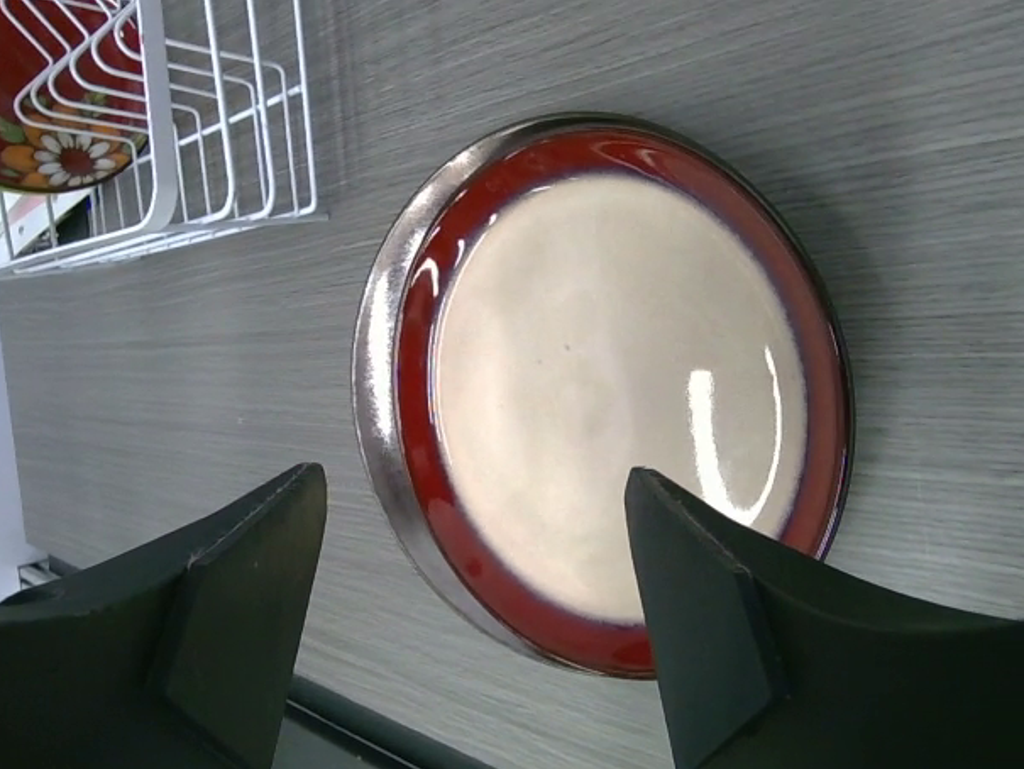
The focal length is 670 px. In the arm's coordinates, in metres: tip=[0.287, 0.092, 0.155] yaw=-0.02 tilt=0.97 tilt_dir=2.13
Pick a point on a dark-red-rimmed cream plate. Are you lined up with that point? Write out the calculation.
Dark-red-rimmed cream plate: at (589, 304)
Spot straight below the gripper: (675, 419)
Gap right in the image ~ -0.034 m
Gap up in the image ~ 0.042 m
Image right, in the arm's axes = (cos(yaw), sin(yaw)) = (cos(-0.02), sin(-0.02)) = (1.000, -0.020)
Image up, in the arm's axes = (-sin(yaw), cos(yaw)) = (0.020, 1.000)
Move = gap right * image right + gap up * image up = -0.034 * (1.000, -0.020) + 0.042 * (0.020, 1.000) = (-0.033, 0.043) m
Target = tip + move = (0.287, 0.092) + (-0.033, 0.043) = (0.254, 0.135) m
Length of the move = sqrt((-0.033)**2 + 0.043**2) = 0.054 m
Lined up (within 0.02 m)? 0.054 >= 0.02, so no
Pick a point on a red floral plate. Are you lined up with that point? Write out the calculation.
Red floral plate: at (73, 138)
Spot straight below the gripper: (675, 419)
Gap right in the image ~ -0.411 m
Gap up in the image ~ 0.156 m
Image right, in the arm's axes = (cos(yaw), sin(yaw)) = (cos(-0.02), sin(-0.02)) = (1.000, -0.020)
Image up, in the arm's axes = (-sin(yaw), cos(yaw)) = (0.020, 1.000)
Move = gap right * image right + gap up * image up = -0.411 * (1.000, -0.020) + 0.156 * (0.020, 1.000) = (-0.408, 0.164) m
Target = tip + move = (0.287, 0.092) + (-0.408, 0.164) = (-0.121, 0.256) m
Length of the move = sqrt((-0.408)**2 + 0.164**2) = 0.440 m
Lined up (within 0.02 m)? 0.440 >= 0.02, so no
